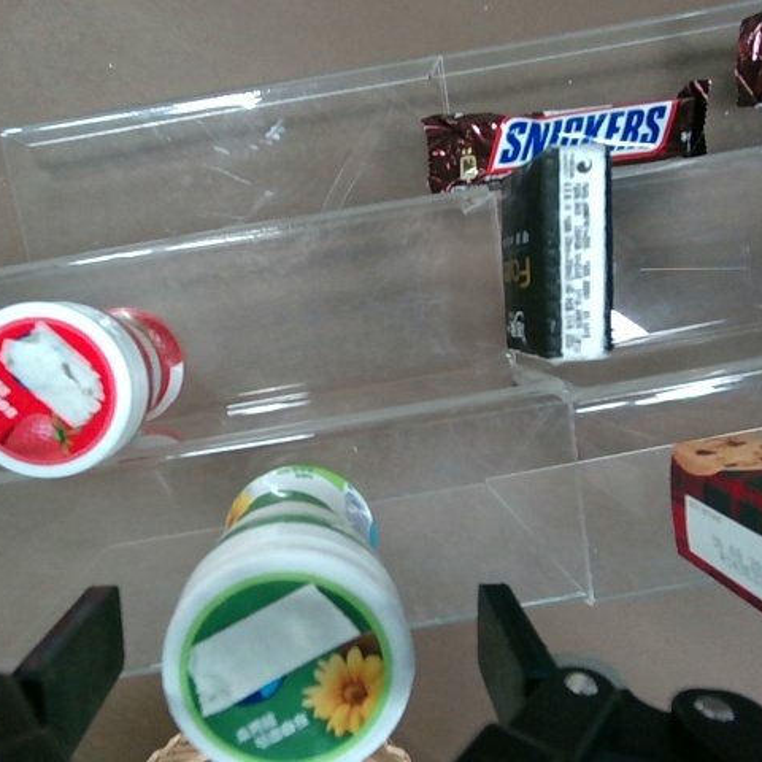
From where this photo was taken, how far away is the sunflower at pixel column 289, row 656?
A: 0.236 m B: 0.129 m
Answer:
B
